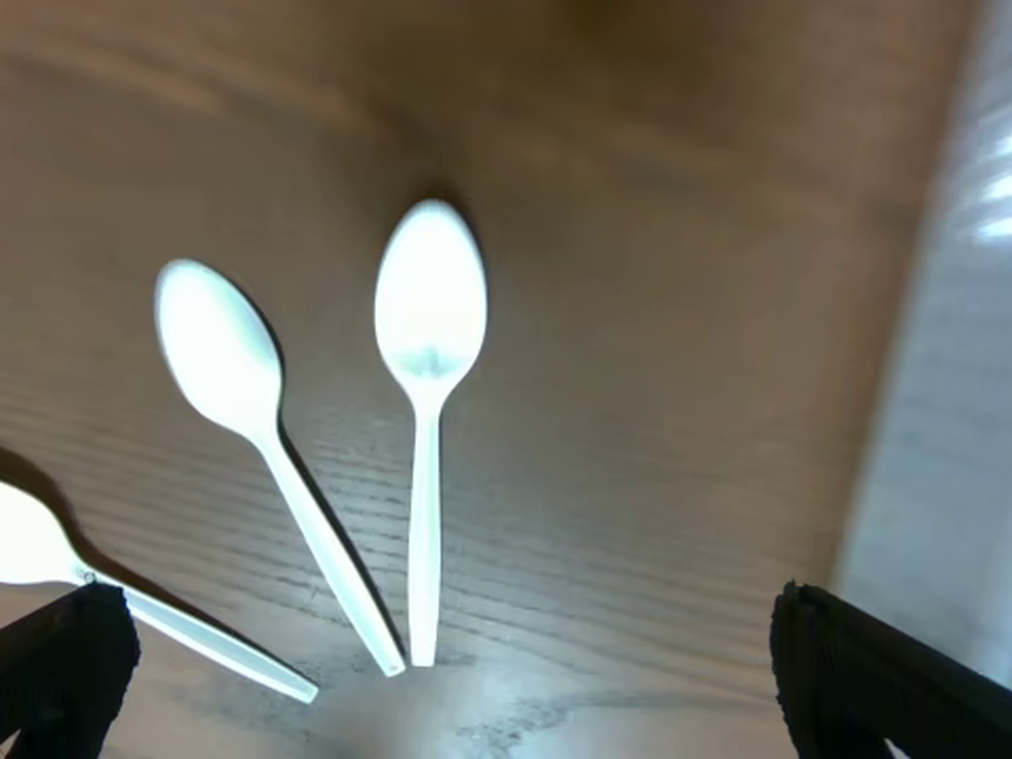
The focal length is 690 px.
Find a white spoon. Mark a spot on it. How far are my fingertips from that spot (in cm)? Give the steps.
Where the fingertips would meet: at (437, 623), depth ≈ 9.5 cm
White spoon: at (431, 277), depth ≈ 23.1 cm
Forward = object depth − fingertip depth = 23.1 − 9.5 = 13.6 cm
Right of the fingertips ≈ -0.4 cm
Down from the fingertips ≈ -6.8 cm
Distance = √(forward² + right² + down²) = √(13.6² + (-0.4)² + (-6.8)²) = 15.2 cm
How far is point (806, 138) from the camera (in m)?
0.233
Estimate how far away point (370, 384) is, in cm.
24.6
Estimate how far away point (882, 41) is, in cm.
22.9
